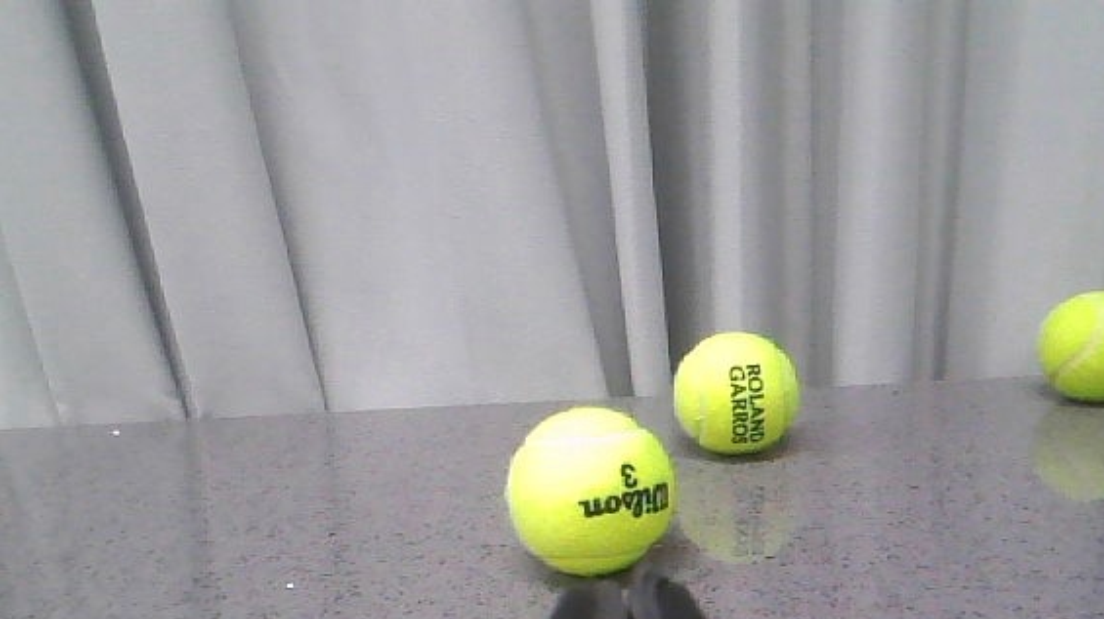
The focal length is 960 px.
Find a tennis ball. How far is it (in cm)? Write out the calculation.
Pixel: (589, 493)
Opposite edges: (530, 549), (648, 431)
Size in pixels = √((648 - 530)² + (549 - 431)²) = 167 px
Actual size ≈ 6.7 cm
Distance = focal length × actual size / size in pixels = 960 × 6.7 / 167 = 38.5 cm
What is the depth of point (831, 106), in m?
0.62
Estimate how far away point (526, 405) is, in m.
0.67
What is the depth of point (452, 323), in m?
0.66
